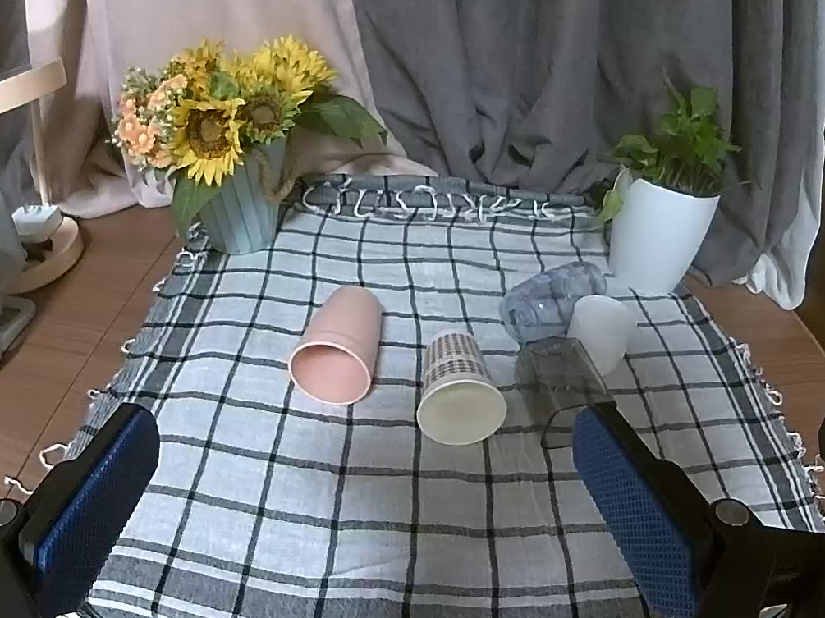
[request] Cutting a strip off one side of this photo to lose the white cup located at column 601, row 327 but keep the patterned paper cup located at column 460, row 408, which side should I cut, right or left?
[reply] right
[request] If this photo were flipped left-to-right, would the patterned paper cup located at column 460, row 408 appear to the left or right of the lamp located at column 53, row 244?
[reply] left
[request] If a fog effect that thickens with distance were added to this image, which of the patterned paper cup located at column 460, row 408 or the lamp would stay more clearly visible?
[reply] the patterned paper cup
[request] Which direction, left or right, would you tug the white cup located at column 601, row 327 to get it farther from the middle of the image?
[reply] right
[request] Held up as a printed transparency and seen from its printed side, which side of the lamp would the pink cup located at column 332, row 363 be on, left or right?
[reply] right
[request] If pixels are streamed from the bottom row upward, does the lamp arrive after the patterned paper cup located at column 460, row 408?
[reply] yes
